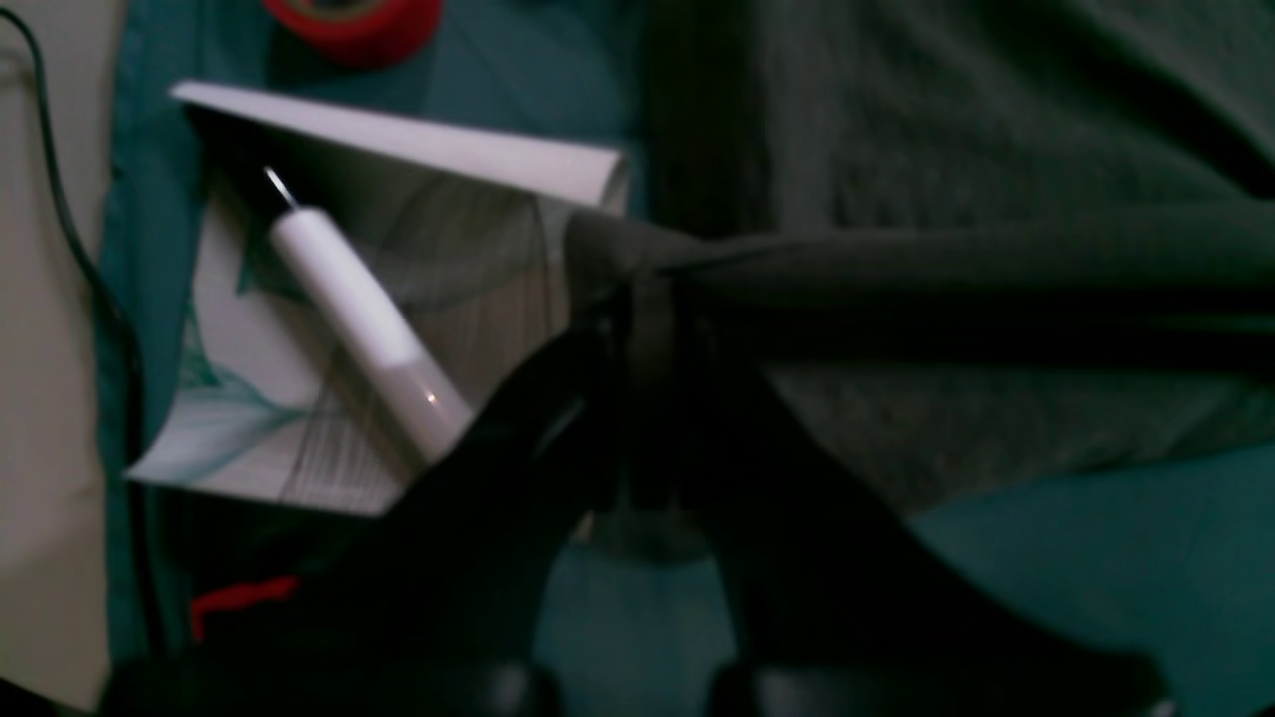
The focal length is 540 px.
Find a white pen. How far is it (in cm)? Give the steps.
Pixel: (369, 321)
Edges: (304, 289), (355, 252)
Apparent span = sqrt((355 - 304)**2 + (289 - 252)**2) = 63 px
Real span ~ 1.7 cm
Depth = focal length * real span / apparent span = 540 * 1.7 / 63 = 14.6 cm
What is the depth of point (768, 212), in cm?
14.8
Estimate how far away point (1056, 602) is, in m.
0.150
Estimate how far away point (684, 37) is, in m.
0.160
